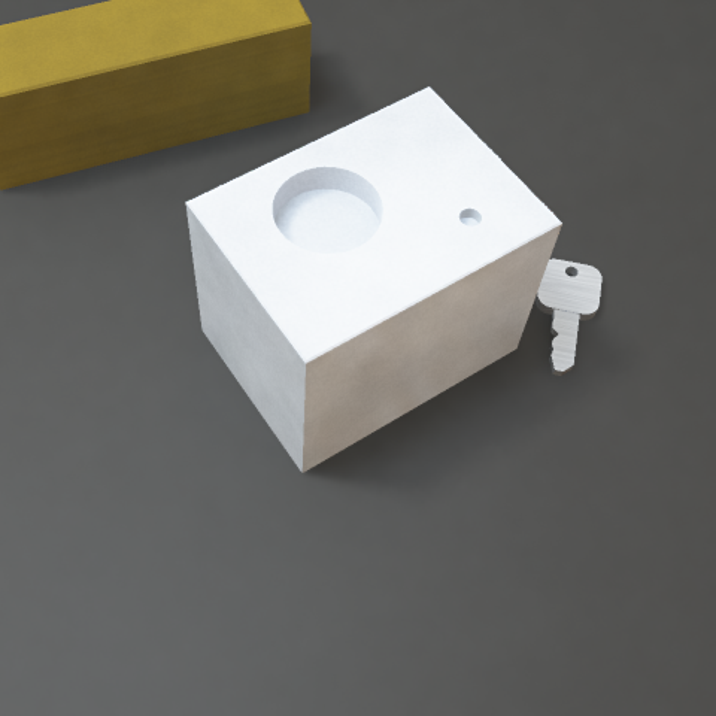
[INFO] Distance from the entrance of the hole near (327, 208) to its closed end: 0.3 in
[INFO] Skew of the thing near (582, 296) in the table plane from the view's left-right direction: 78 deg
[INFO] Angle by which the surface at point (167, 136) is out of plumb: 0 deg
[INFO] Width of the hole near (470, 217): 0.2 in
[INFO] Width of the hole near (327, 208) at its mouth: 1.1 in
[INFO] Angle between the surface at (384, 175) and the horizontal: 0 deg
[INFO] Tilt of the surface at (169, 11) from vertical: 90 deg
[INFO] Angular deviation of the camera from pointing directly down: 31 deg
